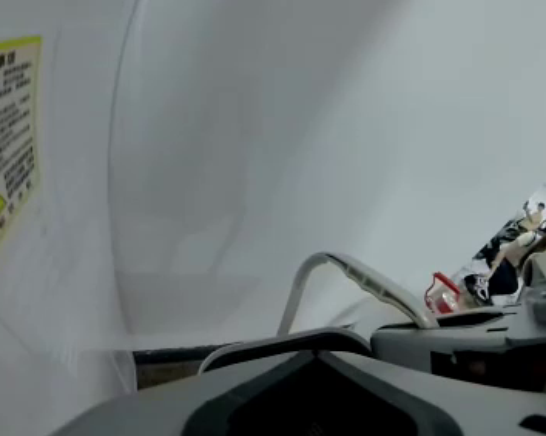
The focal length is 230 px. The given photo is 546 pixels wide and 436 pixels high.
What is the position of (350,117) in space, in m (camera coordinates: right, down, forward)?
(0.094, -0.127, 0.270)

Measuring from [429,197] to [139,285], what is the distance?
0.581m

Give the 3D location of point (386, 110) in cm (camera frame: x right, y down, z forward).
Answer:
(14.4, -14.6, 27.2)

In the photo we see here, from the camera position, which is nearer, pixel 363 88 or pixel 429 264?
pixel 363 88

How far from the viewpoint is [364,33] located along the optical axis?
0.203 meters

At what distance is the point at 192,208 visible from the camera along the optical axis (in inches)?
11.91

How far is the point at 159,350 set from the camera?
543 mm

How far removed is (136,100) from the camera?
0.203 m

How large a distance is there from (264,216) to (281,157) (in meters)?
0.096

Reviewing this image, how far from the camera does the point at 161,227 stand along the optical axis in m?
0.306

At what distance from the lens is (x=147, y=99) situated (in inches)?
8.07

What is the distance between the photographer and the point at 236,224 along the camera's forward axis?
1.119 ft

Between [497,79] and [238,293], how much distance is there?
630 mm

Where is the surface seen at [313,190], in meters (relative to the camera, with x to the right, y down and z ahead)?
(0.059, -0.041, 0.337)

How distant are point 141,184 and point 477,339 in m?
0.322

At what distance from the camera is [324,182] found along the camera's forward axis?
1.091 feet

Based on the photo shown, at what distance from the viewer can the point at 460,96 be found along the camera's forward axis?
10.73 inches

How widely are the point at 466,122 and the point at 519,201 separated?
64.9cm

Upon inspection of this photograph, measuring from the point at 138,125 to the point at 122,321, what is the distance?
38.6 centimetres

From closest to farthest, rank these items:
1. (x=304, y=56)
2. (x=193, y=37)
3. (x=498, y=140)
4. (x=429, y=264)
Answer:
(x=193, y=37) < (x=304, y=56) < (x=498, y=140) < (x=429, y=264)

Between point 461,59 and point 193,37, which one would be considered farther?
point 461,59

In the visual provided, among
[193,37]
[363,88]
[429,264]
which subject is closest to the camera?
[193,37]

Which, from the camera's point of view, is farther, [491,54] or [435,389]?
[491,54]
